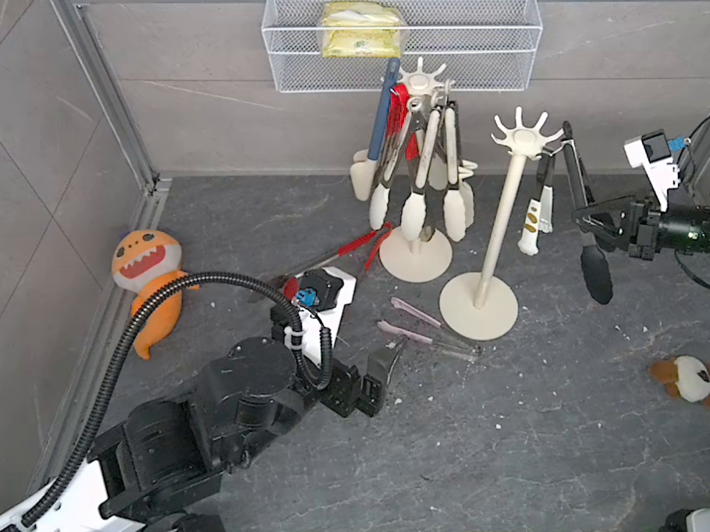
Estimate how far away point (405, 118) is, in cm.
79.1
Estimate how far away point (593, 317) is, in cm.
100.9
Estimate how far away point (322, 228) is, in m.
1.14
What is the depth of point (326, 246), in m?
1.11
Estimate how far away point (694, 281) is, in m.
0.70
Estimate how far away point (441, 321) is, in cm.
99.8
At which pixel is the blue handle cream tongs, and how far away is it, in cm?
(363, 168), 91.4 cm
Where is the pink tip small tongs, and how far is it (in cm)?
(452, 344), 98.1 cm
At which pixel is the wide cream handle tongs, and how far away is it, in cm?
(453, 199), 87.6 cm
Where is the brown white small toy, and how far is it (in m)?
(688, 379), 0.903 m
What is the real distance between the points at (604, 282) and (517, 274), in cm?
31.3
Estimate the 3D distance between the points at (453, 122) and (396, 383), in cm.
43.2
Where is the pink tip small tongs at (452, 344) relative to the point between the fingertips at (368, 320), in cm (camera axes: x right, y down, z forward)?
13.1, 10.0, 34.4
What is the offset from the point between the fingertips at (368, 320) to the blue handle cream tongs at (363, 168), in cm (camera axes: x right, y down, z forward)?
-1.8, -19.6, 27.7
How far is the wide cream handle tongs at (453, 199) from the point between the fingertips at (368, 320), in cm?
30.5
